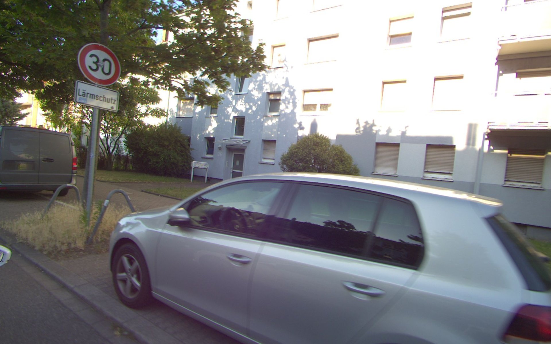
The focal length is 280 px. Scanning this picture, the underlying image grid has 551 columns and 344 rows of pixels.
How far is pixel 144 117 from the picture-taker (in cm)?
1997

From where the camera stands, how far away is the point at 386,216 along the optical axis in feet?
5.53

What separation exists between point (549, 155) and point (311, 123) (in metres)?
9.68

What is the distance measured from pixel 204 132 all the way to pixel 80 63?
52.1 ft

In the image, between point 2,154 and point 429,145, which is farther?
point 429,145

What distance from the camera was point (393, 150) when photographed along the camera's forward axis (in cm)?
1289

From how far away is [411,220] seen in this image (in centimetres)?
161

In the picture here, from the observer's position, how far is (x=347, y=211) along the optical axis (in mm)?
1759

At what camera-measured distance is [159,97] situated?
18396mm

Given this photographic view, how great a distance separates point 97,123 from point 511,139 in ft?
73.6

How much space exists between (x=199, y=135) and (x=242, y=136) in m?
3.82

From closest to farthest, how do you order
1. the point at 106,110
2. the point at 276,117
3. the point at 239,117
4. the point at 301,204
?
the point at 301,204 < the point at 106,110 < the point at 276,117 < the point at 239,117

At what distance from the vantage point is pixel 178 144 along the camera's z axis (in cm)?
1859

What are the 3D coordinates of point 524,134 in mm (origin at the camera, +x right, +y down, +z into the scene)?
(8895, -1577, 10172)

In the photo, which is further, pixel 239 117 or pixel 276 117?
pixel 239 117

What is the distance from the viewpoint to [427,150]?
12.1 m

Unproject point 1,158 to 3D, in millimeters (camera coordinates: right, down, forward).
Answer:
(-6571, -491, 6768)

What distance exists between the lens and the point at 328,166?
1176 cm

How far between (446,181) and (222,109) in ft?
44.7

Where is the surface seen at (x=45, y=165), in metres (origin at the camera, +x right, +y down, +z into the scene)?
(-6.07, -0.36, 7.44)

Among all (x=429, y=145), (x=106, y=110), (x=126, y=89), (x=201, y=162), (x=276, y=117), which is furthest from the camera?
(x=201, y=162)

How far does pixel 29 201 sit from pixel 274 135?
11.6 meters

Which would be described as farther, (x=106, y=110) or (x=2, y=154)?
(x=2, y=154)
